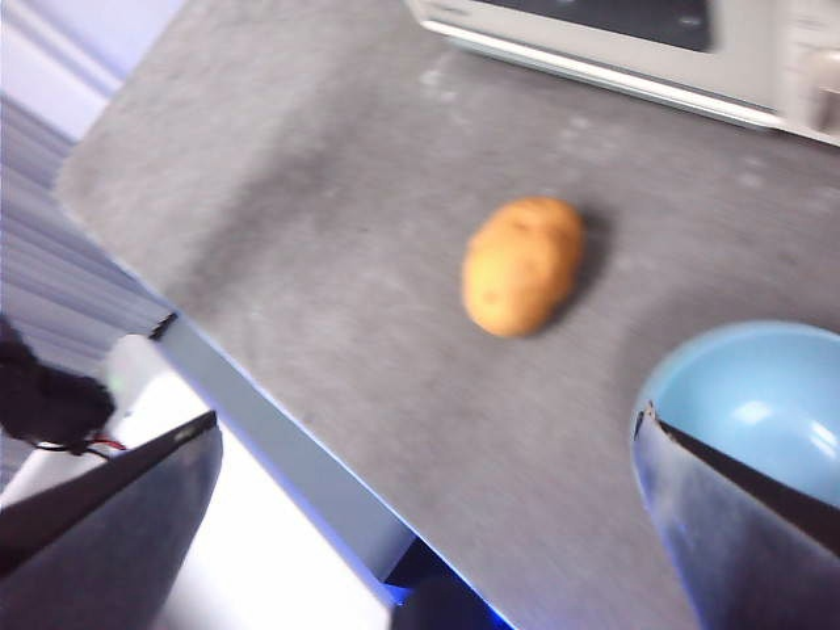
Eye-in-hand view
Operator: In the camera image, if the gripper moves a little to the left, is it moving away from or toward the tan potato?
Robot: Away from.
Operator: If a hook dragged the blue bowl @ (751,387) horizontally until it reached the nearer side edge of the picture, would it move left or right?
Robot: Right.
